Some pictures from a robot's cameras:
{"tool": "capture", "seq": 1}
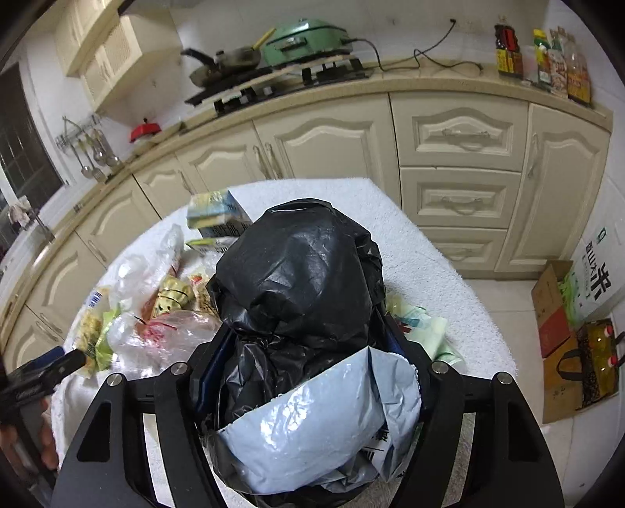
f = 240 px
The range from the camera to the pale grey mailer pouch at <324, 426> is 2.1 inches.
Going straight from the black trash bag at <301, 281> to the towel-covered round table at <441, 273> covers 4.4 inches.
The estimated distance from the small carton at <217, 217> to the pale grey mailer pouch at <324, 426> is 7.3 inches.
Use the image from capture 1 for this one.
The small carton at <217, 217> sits 7.8 inches from the camera.
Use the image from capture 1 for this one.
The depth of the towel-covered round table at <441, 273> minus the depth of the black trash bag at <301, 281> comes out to 2.4 inches.
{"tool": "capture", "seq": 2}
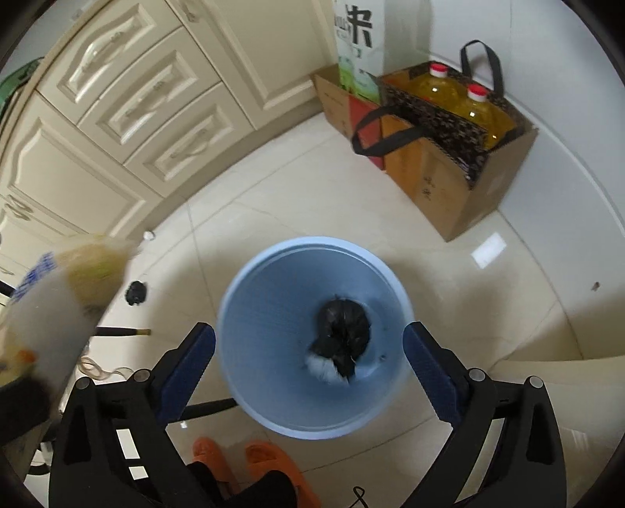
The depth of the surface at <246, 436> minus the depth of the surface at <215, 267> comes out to -7.9 inches.
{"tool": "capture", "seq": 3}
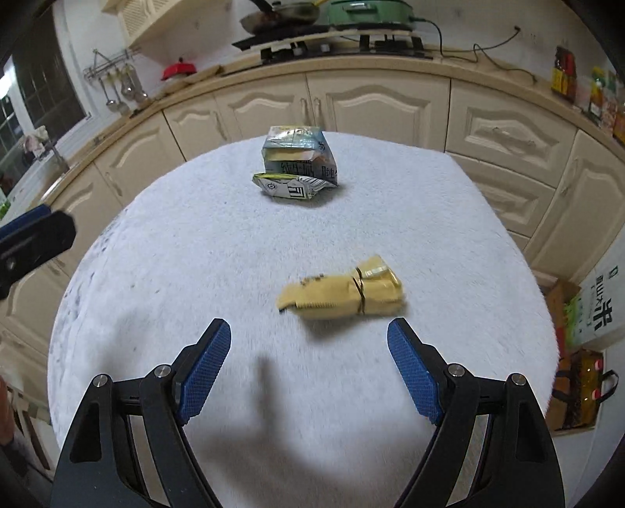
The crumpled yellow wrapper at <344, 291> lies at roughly 4.9 inches from the camera.
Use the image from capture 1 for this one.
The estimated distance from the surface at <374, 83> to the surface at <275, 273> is 22.5 inches.
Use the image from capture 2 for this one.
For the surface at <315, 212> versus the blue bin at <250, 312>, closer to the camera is the blue bin at <250, 312>.
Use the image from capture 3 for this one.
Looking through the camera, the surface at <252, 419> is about 4.2 inches away.
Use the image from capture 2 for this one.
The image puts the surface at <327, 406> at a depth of 12.2 inches.
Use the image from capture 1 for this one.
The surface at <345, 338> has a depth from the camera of 3.2 inches.
